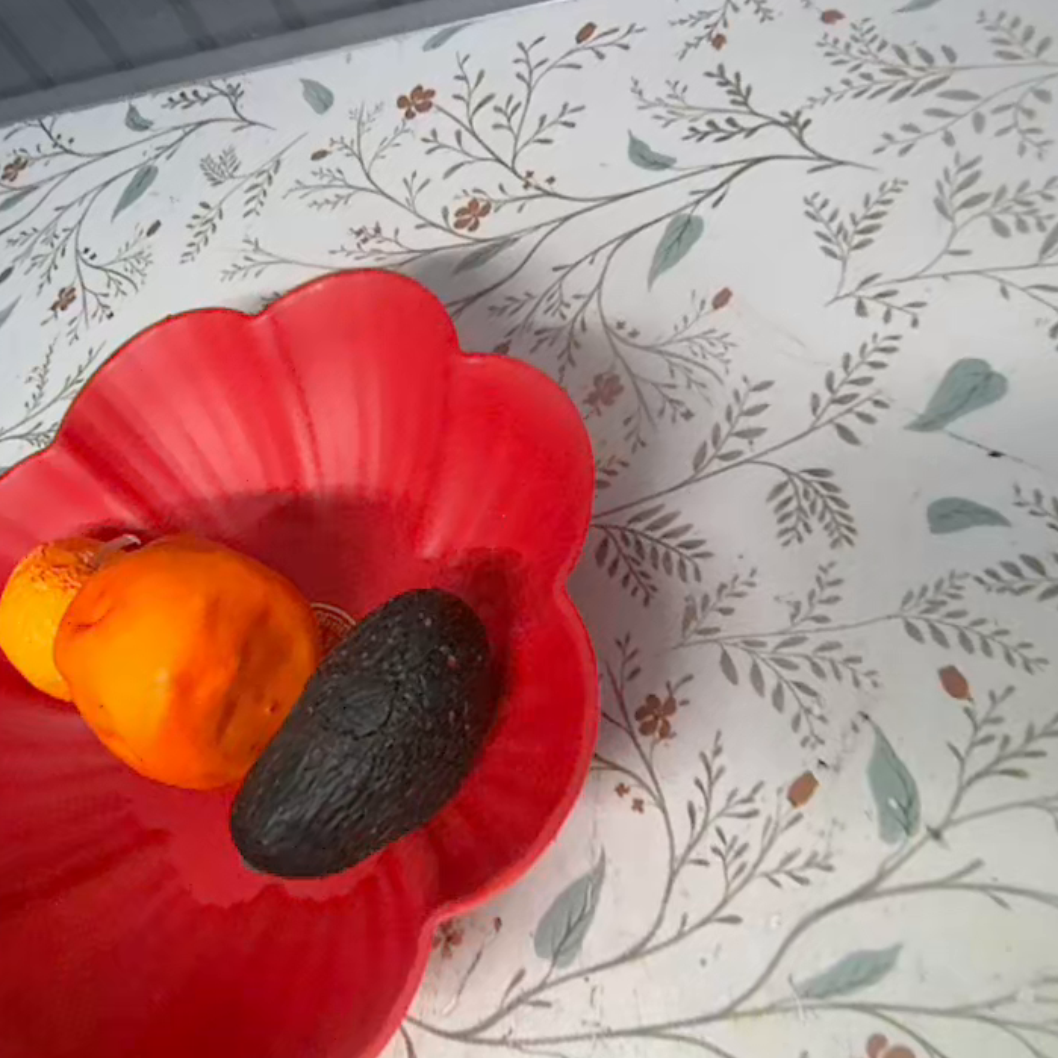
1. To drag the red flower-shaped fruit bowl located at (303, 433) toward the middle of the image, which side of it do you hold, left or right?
Right.
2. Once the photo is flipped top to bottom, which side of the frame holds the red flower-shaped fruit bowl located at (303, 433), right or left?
Left.
